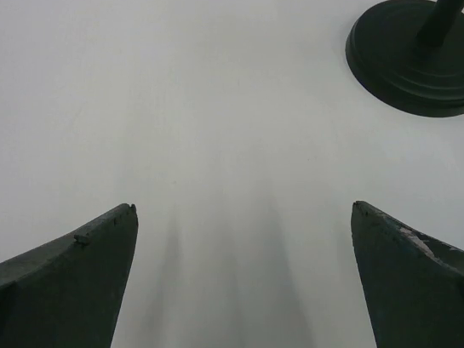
Horizontally, the small black stand located at (421, 51) is offset from the gripper to the right.
The depth of the small black stand located at (421, 51) is 266 millimeters.
